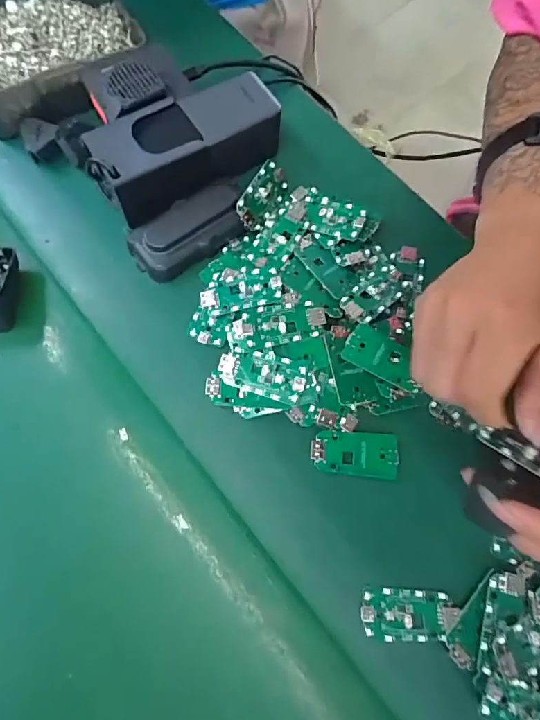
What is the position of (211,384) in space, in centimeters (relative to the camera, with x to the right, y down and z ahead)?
(-4.4, 1.8, 31.7)

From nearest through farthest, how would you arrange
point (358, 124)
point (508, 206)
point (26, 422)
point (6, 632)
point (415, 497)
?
1. point (508, 206)
2. point (415, 497)
3. point (6, 632)
4. point (26, 422)
5. point (358, 124)

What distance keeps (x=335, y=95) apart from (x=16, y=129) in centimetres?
116.1

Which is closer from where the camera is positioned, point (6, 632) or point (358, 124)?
point (6, 632)

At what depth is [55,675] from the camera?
0.559 m

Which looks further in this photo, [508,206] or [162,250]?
[162,250]

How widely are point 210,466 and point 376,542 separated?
0.133 m

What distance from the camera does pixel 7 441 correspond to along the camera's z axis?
2.865ft

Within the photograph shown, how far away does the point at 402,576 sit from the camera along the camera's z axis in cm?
29.8

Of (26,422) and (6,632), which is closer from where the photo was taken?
(6,632)

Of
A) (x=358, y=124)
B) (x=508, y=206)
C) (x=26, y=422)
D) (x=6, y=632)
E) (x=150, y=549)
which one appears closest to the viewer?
(x=508, y=206)

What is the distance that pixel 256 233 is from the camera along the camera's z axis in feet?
1.192

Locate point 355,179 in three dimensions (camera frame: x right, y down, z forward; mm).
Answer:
(78, -164, 386)

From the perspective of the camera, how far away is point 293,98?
16.44 inches

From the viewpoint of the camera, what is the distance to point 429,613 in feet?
0.950

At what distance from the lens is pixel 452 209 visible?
521mm

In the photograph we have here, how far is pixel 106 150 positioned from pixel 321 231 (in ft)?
0.590

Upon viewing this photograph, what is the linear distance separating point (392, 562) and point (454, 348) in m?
0.169

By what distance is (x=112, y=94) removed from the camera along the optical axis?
1.125ft

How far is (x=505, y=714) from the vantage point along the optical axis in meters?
0.261

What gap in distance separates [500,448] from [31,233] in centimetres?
39.5

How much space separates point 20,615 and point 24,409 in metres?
0.429

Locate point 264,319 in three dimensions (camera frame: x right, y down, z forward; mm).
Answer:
(-4, -31, 323)
